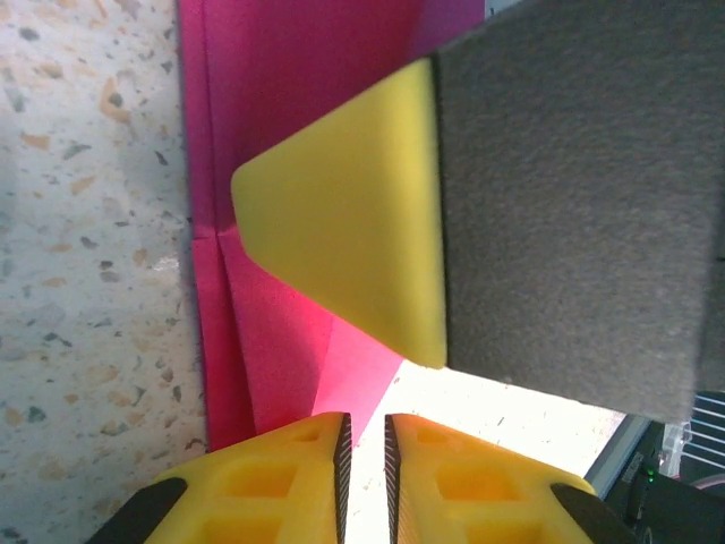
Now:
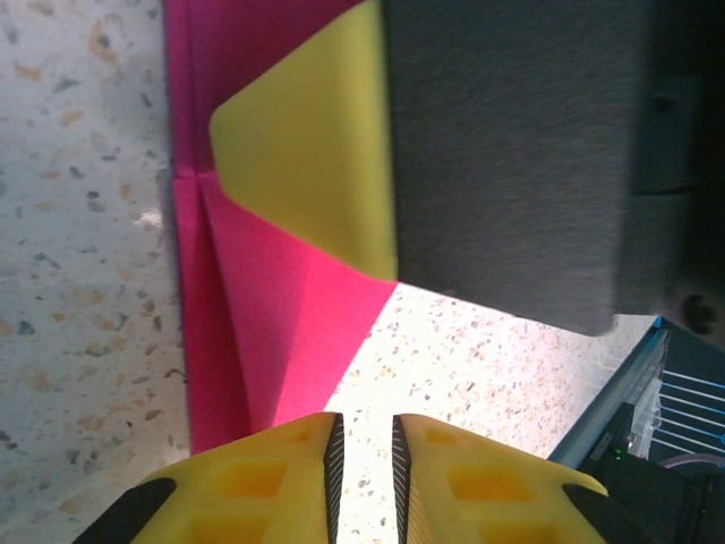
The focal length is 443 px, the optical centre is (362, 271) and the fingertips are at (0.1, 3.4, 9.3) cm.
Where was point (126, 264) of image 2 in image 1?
[142, 334]
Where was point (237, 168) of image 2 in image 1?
[261, 232]
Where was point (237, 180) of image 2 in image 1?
[261, 245]
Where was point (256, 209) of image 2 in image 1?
[282, 275]
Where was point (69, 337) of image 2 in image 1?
[83, 418]
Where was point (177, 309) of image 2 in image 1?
[197, 376]
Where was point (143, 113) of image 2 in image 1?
[158, 172]
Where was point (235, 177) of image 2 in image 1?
[258, 241]
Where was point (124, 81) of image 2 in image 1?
[137, 140]
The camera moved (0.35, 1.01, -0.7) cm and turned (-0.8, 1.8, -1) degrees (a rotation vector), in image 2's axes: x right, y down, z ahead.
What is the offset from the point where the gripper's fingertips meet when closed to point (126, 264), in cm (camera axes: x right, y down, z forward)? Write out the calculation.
In image 1: (142, 334)
Lens distortion: small
Corrected for the turn = (142, 334) rotated by (0.8, -1.8, 1) degrees = (124, 325)
Disparity in y = 325 − 264 = 61 px
Pixels from centre = 325 − 271 = 54 px
Depth = (focal length × move down − pixels from centre × move ahead) ÷ disparity = (443 × 1.01 − 54 × (-0.7)) ÷ 61 = (447.43 − (-37.8)) ÷ 61 = 485.23 ÷ 61 = 8.0 cm
Right of the camera = (x − centre x) × depth ÷ focal length = (126 − 362) × 8.0 ÷ 443 = -4.3 cm
Down from the camera = (y − centre y) × depth ÷ focal length = (264 − 271) × 8.0 ÷ 443 = -0.1 cm
Offset = (right, down, depth) − fingertips = (-4.3, -0.1, 8.0) − (0.1, 3.4, 9.3) = (-4.4, -3.5, -1.3) cm
Between the fingers? no
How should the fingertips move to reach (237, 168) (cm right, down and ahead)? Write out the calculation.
In image 1: (261, 232)
Lens distortion: small
Corrected for the turn = (261, 232) rotated by (0.8, -1.8, 1) degrees = (247, 224)
Disparity in y = 224 − 168 = 56 px
Pixels from centre = 224 − 271 = -47 px
Depth = (focal length × move down − pixels from centre × move ahead) ÷ disparity = (443 × 1.01 − (-47) × (-0.7)) ÷ 56 = (447.43 − 32.9) ÷ 56 = 414.53 ÷ 56 = 7.4 cm
Right of the camera = (x − centre x) × depth ÷ focal length = (237 − 362) × 7.4 ÷ 443 = -2.1 cm
Down from the camera = (y − centre y) × depth ÷ focal length = (168 − 271) × 7.4 ÷ 443 = -1.7 cm
Offset = (right, down, depth) − fingertips = (-2.1, -1.7, 7.4) − (0.1, 3.4, 9.3) = (-2.2, -5.1, -1.9) cm
Between the fingers? no
